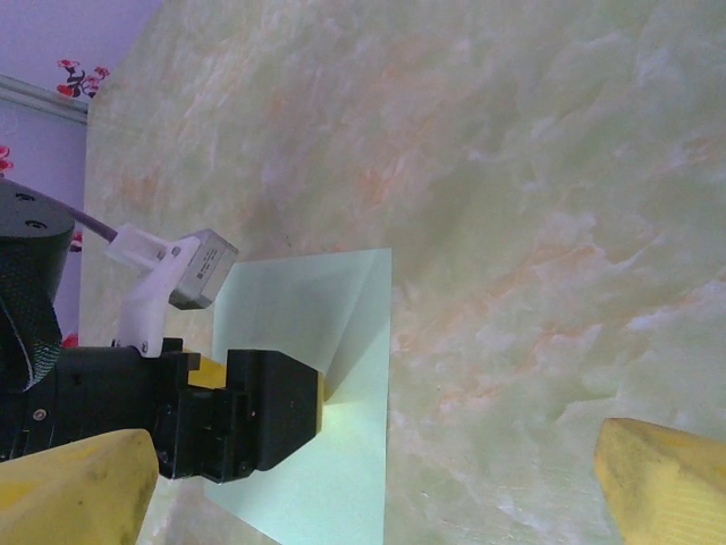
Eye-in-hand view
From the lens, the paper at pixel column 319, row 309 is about 12 inches away.
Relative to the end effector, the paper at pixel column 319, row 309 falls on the left.
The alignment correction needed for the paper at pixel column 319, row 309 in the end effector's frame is 1 inch left and 3 inches down.
